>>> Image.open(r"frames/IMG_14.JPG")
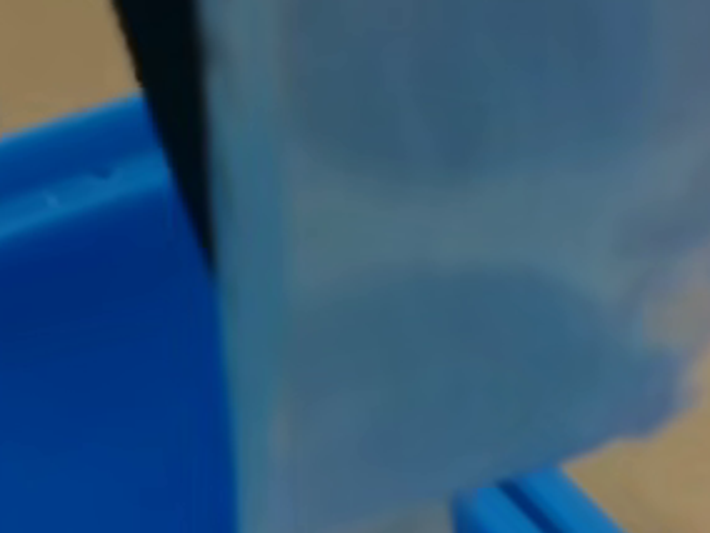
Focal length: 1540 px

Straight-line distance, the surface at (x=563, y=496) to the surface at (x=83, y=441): 7.3 cm.
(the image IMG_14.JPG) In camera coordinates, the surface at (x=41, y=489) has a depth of 21.8 cm.
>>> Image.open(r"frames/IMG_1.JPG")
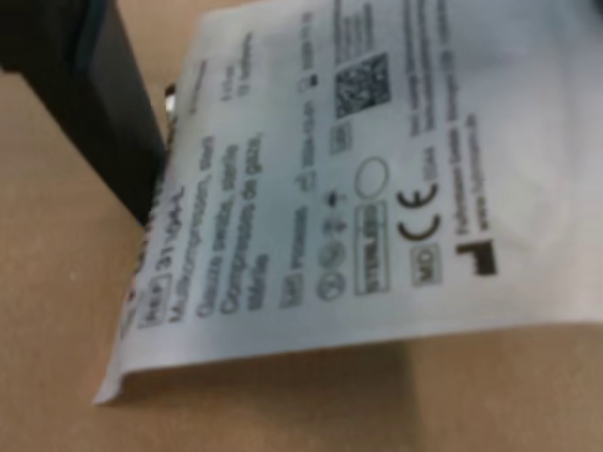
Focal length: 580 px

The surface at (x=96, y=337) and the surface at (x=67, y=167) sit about 3.7 cm from each other.
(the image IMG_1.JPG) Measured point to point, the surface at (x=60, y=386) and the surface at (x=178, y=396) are 1.9 cm apart.
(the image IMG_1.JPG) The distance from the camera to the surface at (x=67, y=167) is 11.6 cm.
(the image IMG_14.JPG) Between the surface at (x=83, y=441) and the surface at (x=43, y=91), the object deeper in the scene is the surface at (x=43, y=91).
